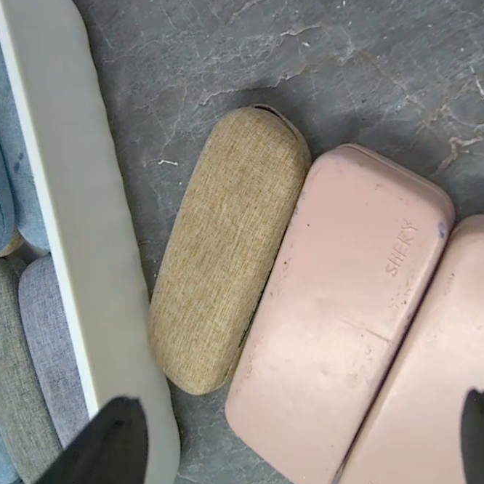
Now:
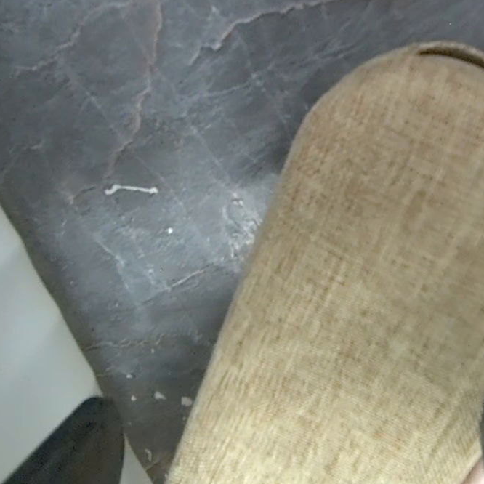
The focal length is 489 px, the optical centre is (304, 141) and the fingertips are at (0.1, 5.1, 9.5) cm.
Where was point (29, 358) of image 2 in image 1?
[114, 222]
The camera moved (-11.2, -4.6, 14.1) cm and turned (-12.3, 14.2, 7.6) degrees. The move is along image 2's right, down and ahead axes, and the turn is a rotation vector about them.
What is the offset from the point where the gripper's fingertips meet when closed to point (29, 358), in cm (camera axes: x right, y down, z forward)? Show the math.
Same point in image 1: (114, 222)
Lens distortion: small
With the camera's turn undone = (114, 222) rotated by (12.3, -14.2, -7.6) degrees = (-31, 156)
Shift in y = 156 - 358 = -202 px
Pixels from centre = 156 - 141 = 15 px
Depth = (focal length * move down - pixels from centre * move ahead) / shift = (489 * (-4.6) - 15 * 14.1) / (-202) = (-2249.4 - 211.5) / (-202) = -2460.9 / (-202) = 12.2 cm
Right of the camera ~ -6.9 cm
Down from the camera ~ 5.0 cm
From the fingertips = (right, down, depth) - fingertips = (-6.9, 5.0, 12.2) - (0.1, 5.1, 9.5) = (-7.0, -0.1, 2.7) cm
Would closing now pinch that exact spot? no
